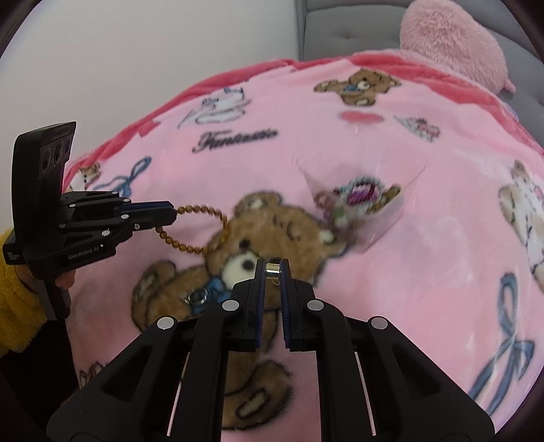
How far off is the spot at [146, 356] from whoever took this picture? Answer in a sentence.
The spot at [146, 356] is at a depth of 5.0cm.
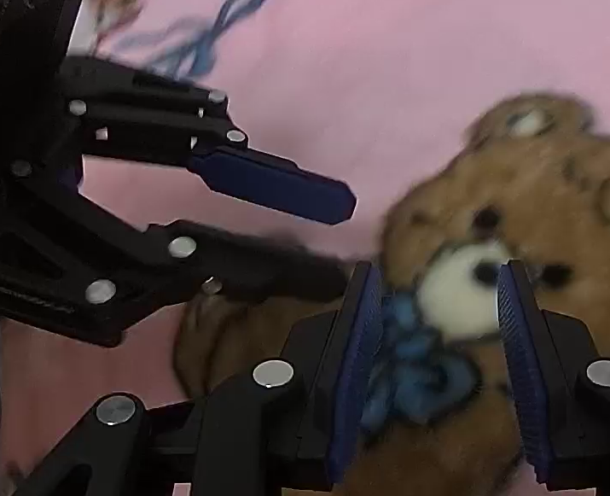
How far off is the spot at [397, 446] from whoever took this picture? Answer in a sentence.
The spot at [397, 446] is at a depth of 16.4cm.
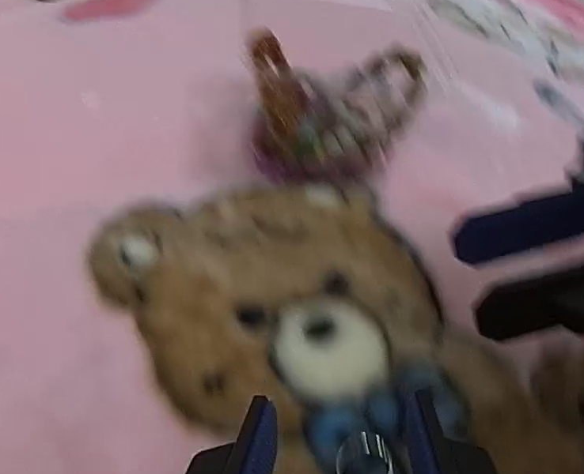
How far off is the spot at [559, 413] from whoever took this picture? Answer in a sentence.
The spot at [559, 413] is at a depth of 15.9cm.
